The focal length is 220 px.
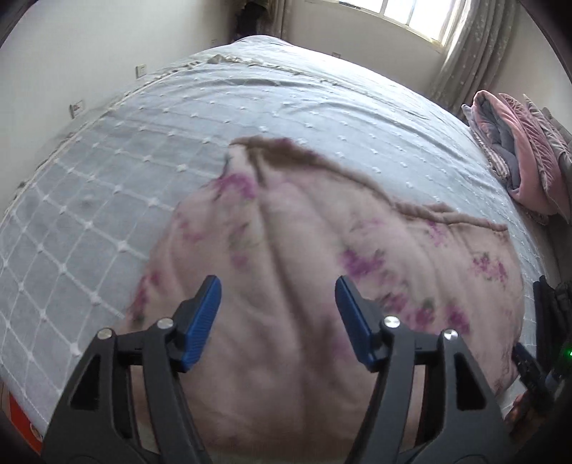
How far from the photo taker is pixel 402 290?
0.485 ft

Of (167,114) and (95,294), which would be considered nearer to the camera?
(95,294)

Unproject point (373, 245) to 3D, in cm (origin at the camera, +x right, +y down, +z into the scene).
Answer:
(8.0, 1.6, 17.2)

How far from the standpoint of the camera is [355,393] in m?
0.092

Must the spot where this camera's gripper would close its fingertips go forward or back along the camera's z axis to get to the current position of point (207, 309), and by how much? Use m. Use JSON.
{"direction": "back", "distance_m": 0.040}

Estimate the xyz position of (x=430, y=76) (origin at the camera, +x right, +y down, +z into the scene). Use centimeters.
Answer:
(146.3, -142.3, 134.7)

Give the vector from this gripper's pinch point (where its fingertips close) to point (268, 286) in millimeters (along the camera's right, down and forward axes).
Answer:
(-6, 2, 1)

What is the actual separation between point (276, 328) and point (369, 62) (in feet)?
7.555

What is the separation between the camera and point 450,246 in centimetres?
20.7

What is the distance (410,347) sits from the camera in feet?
0.189

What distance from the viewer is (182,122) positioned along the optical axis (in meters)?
0.338

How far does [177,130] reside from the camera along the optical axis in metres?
0.323

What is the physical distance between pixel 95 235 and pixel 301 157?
0.856 feet

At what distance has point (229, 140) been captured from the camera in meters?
0.328

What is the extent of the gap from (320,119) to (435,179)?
0.288m

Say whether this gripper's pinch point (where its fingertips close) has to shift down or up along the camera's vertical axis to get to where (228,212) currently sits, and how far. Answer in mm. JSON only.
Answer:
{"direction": "up", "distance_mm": 45}

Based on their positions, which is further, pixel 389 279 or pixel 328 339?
pixel 389 279

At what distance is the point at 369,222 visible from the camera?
19.3 cm

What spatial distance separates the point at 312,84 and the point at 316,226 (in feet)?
1.875

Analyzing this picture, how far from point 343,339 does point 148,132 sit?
401 mm

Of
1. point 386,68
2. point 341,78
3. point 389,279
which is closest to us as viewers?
point 389,279

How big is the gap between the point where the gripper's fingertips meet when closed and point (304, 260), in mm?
28

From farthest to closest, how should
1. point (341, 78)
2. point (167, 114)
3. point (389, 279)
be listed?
point (341, 78)
point (167, 114)
point (389, 279)

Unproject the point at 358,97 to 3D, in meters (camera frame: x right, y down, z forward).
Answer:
(0.245, -0.391, 0.560)

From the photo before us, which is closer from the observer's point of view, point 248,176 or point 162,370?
point 162,370

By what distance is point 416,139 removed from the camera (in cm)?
48.2

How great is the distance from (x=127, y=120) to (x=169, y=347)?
0.447 meters
